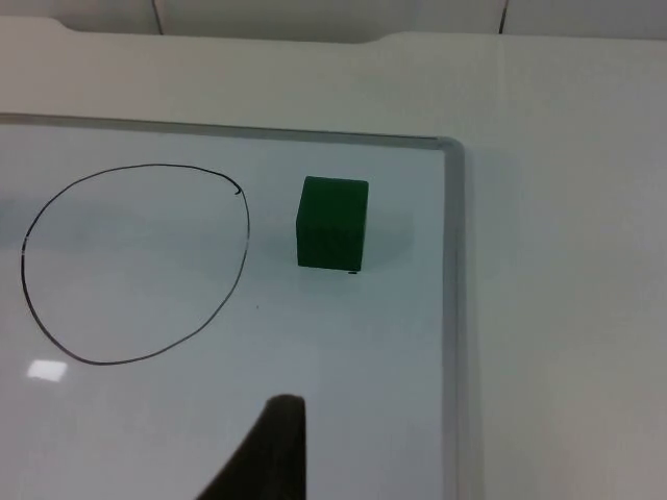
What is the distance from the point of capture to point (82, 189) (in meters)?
0.55

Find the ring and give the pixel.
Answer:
(134, 264)

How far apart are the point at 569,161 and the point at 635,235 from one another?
96 millimetres

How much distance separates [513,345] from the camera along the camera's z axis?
0.44m

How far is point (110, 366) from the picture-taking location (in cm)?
43.4

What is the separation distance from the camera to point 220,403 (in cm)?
41.3

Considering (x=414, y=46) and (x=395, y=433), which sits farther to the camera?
(x=414, y=46)

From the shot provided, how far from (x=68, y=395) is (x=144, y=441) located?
6.5 centimetres

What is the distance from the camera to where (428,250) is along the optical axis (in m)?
0.50

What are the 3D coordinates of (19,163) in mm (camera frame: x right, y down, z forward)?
(-281, -94, 575)

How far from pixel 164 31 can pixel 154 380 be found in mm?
501

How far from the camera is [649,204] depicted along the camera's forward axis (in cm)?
53.3

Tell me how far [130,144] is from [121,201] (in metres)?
0.08

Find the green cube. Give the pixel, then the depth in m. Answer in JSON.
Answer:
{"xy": [334, 223], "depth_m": 0.449}

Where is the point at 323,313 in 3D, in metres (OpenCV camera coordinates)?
(-0.006, 0.033, 0.459)

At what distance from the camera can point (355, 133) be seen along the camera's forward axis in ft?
1.96

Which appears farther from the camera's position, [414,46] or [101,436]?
[414,46]

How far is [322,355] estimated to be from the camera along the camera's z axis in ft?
1.43

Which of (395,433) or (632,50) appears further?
(632,50)
